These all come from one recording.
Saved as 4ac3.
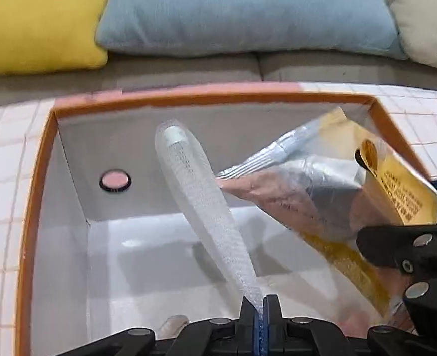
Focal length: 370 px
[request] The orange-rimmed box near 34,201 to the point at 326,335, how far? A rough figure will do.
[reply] 142 mm.
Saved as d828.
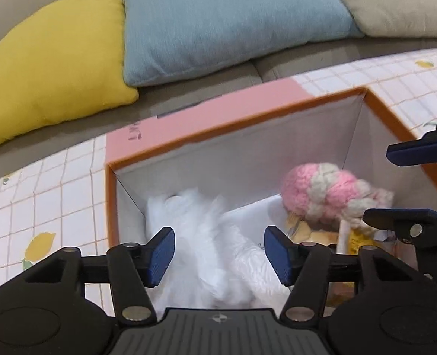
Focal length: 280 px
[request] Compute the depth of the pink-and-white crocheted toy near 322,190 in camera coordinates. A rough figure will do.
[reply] 195 mm.
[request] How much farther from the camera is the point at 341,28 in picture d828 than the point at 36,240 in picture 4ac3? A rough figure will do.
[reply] 256 mm.
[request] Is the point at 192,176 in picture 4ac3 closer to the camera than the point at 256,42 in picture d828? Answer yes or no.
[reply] Yes.
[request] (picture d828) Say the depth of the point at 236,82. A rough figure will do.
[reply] 442 mm.
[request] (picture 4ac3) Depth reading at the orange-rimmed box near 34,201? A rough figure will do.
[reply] 164 mm.
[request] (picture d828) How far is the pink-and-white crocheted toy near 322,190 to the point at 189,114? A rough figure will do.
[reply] 241 mm.
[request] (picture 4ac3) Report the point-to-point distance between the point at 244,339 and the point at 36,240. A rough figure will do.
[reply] 111 mm.
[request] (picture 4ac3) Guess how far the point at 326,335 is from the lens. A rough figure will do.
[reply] 90 mm.
